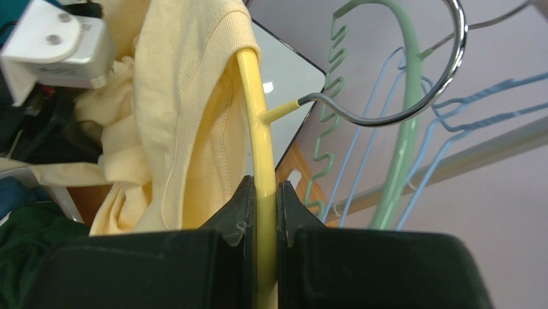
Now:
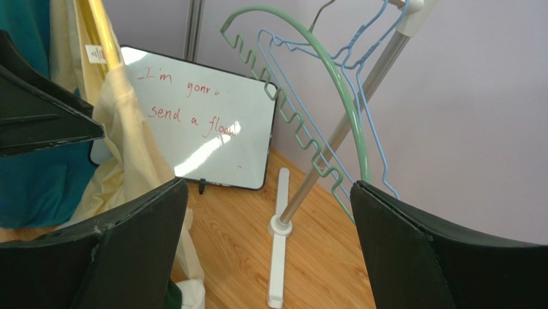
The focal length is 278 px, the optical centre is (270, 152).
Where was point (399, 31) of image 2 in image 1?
out of view
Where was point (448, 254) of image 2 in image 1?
on the gripper
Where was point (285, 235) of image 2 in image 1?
hidden
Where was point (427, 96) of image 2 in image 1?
[509, 174]
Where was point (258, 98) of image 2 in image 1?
[300, 84]
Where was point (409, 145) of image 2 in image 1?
[452, 215]
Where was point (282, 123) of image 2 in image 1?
[315, 120]
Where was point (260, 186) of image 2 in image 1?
hidden
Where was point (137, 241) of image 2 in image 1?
on the gripper
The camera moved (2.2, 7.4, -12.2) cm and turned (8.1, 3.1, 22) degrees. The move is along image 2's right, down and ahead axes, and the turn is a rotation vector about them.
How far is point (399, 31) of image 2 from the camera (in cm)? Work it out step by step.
Match in image 1: out of view, so can't triangulate
Depth by eye ≈ 32.7 cm
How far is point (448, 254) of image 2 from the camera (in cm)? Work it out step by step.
Match in image 1: it moves with the camera, so can't triangulate
Depth by eye ≈ 6.6 cm
